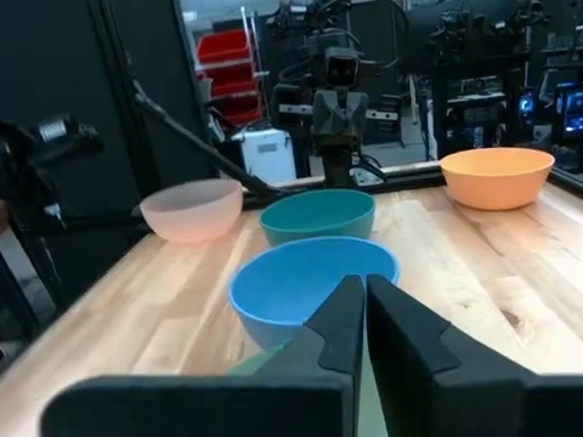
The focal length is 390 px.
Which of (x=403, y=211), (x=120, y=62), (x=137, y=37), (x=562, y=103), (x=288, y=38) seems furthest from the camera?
(x=562, y=103)

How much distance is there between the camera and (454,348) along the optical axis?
6.3cm

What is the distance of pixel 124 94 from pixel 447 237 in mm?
576

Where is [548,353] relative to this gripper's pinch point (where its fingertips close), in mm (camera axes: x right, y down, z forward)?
(189, 91, 193)

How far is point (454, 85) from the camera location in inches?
96.31

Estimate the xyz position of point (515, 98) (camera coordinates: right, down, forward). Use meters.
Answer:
(1.453, -0.775, 2.438)

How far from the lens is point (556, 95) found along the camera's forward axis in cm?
333.4

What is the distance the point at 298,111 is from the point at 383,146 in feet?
14.743

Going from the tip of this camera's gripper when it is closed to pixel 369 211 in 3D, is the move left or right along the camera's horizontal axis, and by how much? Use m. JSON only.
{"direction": "right", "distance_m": 0.075}

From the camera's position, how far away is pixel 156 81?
4.774 ft

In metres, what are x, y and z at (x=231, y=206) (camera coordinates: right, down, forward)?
(-0.097, -0.019, 0.663)

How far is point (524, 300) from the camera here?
36.8 centimetres

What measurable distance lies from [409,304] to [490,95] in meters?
2.785

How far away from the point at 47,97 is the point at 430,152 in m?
2.350

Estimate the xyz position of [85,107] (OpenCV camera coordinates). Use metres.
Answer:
(-0.584, -0.317, 1.172)

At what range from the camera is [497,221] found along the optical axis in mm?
542

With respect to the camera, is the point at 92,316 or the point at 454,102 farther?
the point at 454,102

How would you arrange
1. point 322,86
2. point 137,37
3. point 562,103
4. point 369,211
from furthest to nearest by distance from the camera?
point 562,103, point 137,37, point 322,86, point 369,211

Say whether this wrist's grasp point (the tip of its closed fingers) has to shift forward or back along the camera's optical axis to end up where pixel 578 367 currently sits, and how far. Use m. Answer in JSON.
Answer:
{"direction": "forward", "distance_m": 0.175}

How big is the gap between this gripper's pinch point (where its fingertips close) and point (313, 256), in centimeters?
31.3

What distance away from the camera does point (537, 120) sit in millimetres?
3553

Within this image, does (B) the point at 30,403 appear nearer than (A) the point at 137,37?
Yes

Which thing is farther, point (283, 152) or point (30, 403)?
point (283, 152)

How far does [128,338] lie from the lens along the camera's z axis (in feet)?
1.418

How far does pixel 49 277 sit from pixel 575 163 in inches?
150.79

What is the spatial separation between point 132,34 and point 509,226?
1.327 m

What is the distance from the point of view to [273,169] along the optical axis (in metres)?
2.191
